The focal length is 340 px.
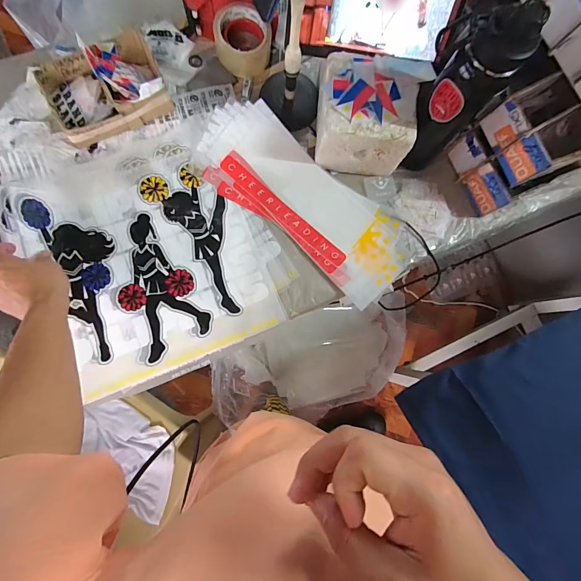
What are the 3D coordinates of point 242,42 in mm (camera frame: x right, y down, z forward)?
(-92, -472, 646)

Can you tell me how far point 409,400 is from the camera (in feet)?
1.55

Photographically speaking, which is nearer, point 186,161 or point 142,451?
point 186,161

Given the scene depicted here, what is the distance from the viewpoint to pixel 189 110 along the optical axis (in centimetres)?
61.6

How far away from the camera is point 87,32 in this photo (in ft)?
3.00

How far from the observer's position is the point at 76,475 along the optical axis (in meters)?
0.26

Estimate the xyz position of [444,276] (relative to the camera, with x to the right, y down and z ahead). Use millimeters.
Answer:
(669, -62, 1474)

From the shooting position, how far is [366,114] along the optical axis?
1.688 feet

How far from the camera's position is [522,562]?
45.2 cm

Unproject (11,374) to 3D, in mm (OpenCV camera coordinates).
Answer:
(-290, 88, 353)

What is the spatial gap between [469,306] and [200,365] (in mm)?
1354

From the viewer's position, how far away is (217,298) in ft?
1.88

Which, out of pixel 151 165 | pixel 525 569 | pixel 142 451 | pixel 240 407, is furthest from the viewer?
pixel 240 407

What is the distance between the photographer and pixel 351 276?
1.951ft

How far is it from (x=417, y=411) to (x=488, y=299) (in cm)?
126.3

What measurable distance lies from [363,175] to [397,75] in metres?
0.16

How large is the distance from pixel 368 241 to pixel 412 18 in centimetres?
33.9

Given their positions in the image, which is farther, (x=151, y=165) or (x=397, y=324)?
(x=397, y=324)

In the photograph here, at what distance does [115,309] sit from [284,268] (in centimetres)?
28.6

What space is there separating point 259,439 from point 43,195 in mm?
534

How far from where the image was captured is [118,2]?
88.8 centimetres

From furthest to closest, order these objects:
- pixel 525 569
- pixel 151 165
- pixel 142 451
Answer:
pixel 142 451, pixel 151 165, pixel 525 569

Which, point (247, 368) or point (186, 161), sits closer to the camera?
point (186, 161)
